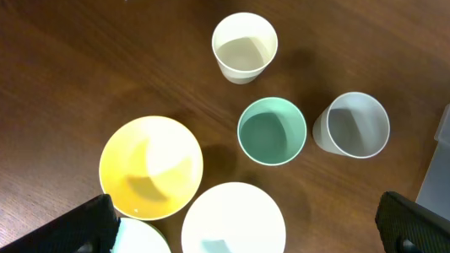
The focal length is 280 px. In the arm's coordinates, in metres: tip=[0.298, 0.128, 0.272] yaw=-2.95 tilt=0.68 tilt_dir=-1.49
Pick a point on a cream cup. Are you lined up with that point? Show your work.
Cream cup: at (245, 45)
Spot straight below the gripper: (230, 182)
Gap right in the image ≈ 0.016 m
Gap up in the image ≈ 0.187 m
Image right, in the arm's axes = (cos(yaw), sin(yaw)) = (cos(-2.95), sin(-2.95)) = (-0.982, -0.190)
Image up, in the arm's axes = (-sin(yaw), cos(yaw)) = (0.190, -0.982)
Move = gap right × image right + gap up × image up = 0.016 × (-0.982, -0.190) + 0.187 × (0.190, -0.982) = (0.020, -0.187) m
Goal = tip + move = (0.298, 0.128) + (0.020, -0.187) = (0.318, -0.059) m
Length of the move = √(0.020² + (-0.187)²) = 0.188 m
Lined up (within 0.02 m)? 0.188 ≥ 0.02, so no
